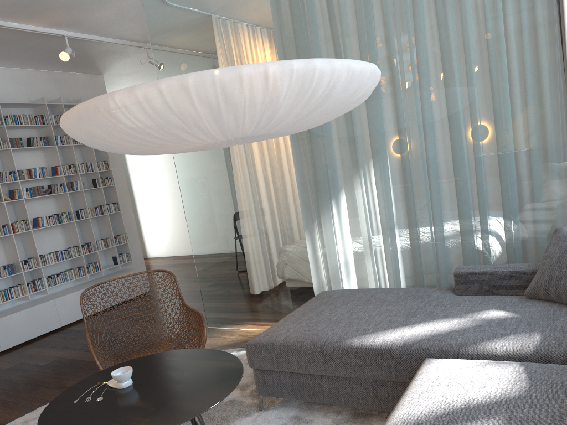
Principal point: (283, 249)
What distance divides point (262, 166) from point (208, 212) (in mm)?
670

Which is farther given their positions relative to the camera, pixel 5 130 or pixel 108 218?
pixel 108 218

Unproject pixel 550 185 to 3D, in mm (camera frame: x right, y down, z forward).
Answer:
(1491, -359, 2739)

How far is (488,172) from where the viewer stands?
9.46 ft

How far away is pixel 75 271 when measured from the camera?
18.1 ft

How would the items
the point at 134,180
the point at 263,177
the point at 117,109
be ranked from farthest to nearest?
the point at 134,180 > the point at 263,177 > the point at 117,109

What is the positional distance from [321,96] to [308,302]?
1555mm

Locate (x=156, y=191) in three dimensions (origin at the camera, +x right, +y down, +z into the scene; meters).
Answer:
(-2.29, -1.05, 8.84)

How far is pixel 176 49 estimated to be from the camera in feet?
12.6

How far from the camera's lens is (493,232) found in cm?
295

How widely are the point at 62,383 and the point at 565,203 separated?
3549 millimetres

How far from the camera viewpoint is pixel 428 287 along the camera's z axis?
10.6 ft

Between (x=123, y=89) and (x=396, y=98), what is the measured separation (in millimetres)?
1903

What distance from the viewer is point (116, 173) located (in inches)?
249

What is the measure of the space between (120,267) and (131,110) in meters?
4.91

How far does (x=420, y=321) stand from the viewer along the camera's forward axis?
2404 mm

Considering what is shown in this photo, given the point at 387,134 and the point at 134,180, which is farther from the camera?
the point at 134,180

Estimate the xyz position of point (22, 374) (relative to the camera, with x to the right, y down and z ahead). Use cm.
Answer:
(-211, 102, 396)

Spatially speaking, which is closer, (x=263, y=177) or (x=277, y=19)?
(x=277, y=19)

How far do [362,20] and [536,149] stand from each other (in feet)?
4.29

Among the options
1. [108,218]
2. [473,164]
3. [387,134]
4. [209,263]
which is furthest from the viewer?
[108,218]

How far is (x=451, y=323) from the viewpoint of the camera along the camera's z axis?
7.58 ft

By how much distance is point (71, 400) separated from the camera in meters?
2.09
